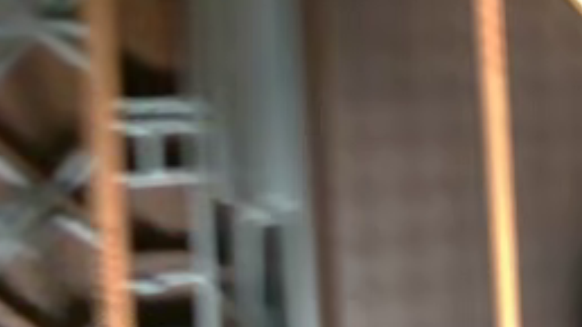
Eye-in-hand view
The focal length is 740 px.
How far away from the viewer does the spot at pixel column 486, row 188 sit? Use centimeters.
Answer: 26.5 cm
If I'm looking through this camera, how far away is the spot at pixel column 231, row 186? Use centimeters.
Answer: 18.3 cm
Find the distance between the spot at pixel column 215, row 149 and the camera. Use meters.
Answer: 0.204 m
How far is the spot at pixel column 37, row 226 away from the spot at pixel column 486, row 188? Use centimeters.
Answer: 15.2 cm
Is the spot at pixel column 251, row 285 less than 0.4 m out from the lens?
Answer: yes
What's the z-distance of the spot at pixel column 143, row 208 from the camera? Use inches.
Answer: 9.4 in
